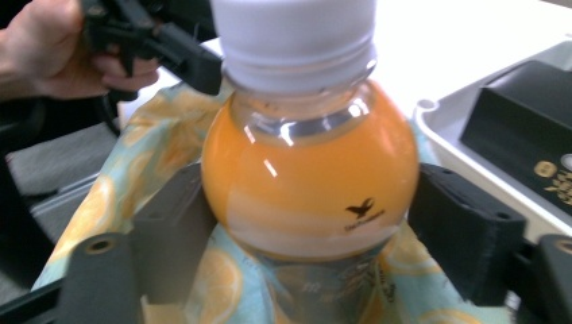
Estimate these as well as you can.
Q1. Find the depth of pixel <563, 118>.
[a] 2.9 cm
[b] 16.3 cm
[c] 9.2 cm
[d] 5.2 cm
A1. [b]

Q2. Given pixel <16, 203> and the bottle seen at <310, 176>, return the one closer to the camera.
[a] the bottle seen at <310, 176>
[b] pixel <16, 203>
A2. [a]

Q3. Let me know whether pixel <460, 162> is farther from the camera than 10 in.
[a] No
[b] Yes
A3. [a]

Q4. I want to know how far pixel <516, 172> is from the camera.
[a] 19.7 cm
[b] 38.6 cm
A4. [a]

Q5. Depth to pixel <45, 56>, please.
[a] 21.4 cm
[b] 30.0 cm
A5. [a]

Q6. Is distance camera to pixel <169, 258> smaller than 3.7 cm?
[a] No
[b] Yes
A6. [a]

